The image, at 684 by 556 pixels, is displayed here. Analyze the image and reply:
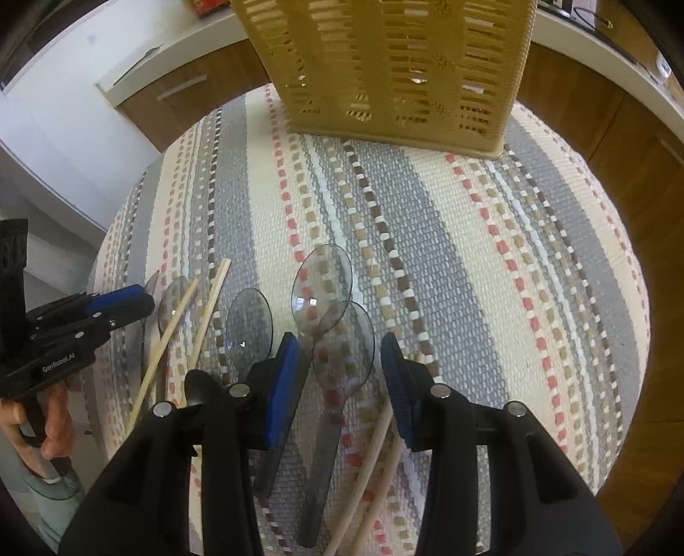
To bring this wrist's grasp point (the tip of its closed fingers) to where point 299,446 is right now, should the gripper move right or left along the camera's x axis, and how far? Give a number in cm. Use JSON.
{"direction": "left", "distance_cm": 2.5}

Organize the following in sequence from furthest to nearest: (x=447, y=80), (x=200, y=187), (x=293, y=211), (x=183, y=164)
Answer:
(x=183, y=164)
(x=200, y=187)
(x=293, y=211)
(x=447, y=80)

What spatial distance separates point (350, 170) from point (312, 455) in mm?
192

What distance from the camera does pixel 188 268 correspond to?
0.617ft

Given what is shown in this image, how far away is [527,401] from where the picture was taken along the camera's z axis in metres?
0.11

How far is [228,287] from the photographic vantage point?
17.4 centimetres

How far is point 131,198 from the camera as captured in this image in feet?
0.83

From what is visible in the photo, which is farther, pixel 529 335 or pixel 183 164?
pixel 183 164

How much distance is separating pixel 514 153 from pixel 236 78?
0.43 m

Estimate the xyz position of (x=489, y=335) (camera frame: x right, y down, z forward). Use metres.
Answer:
(0.084, 0.032, 0.129)

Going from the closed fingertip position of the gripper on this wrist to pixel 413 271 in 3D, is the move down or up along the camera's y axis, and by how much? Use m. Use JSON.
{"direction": "up", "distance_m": 0.040}

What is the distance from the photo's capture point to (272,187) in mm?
194

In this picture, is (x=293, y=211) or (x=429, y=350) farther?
(x=293, y=211)

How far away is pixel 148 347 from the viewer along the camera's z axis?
0.17m

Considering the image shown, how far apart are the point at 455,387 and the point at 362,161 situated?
0.17m

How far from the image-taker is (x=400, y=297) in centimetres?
14.7

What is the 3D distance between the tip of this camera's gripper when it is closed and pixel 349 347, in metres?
0.02

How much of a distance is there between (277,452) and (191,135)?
34.7 cm

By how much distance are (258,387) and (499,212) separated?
17.0cm

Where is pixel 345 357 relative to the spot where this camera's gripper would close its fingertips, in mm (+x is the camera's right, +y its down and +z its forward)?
(2, 8, 14)

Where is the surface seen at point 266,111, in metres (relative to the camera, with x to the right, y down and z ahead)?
(-0.080, -0.180, 0.236)

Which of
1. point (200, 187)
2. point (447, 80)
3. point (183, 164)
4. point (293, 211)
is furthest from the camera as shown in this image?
point (183, 164)

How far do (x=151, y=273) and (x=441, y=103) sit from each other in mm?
271

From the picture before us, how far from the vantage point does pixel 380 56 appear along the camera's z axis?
0.12m

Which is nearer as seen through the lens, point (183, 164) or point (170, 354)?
point (170, 354)

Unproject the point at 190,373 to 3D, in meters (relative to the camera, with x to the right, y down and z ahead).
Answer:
(-0.096, 0.061, 0.141)

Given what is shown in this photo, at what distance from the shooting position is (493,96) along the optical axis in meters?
0.11
